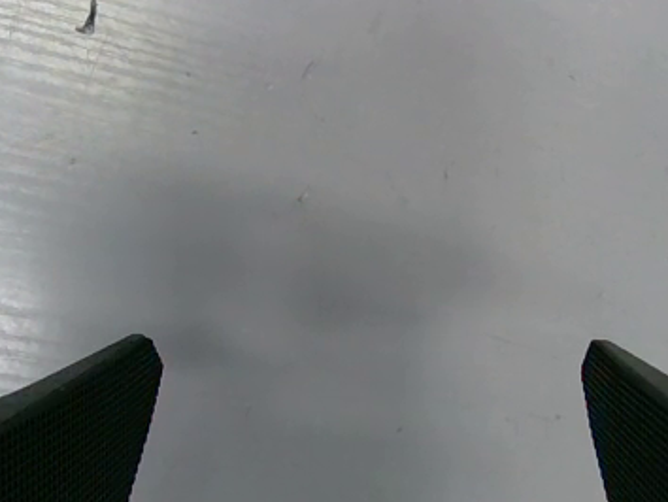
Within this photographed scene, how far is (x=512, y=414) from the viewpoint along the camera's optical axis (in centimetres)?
26.8

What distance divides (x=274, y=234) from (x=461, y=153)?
0.07 meters

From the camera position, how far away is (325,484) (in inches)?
9.94

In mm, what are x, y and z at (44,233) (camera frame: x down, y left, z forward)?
(-5, 82, 217)

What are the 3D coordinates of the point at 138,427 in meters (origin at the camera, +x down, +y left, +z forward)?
(0.033, 0.037, 0.142)

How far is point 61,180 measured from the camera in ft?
0.71

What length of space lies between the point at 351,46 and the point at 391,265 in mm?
71

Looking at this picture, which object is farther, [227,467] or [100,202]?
[227,467]

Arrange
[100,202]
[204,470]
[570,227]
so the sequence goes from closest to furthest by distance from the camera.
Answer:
[100,202], [204,470], [570,227]

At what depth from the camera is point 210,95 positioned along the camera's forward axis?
223 mm

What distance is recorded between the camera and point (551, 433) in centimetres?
27.4

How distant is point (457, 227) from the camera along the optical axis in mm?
251

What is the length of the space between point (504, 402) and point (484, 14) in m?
0.14

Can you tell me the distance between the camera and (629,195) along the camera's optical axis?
0.879 ft

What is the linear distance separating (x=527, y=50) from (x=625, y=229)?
7.7 centimetres

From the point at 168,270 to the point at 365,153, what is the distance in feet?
0.23

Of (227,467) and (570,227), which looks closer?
(227,467)

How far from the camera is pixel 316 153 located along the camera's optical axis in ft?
0.77

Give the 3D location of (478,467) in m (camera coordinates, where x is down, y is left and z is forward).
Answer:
(0.080, -0.053, 0.268)

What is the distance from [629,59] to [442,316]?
0.377 ft

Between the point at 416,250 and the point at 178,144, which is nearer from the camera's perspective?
the point at 178,144

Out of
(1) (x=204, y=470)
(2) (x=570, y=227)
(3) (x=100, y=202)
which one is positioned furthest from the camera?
(2) (x=570, y=227)

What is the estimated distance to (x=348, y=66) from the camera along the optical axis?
9.17 inches
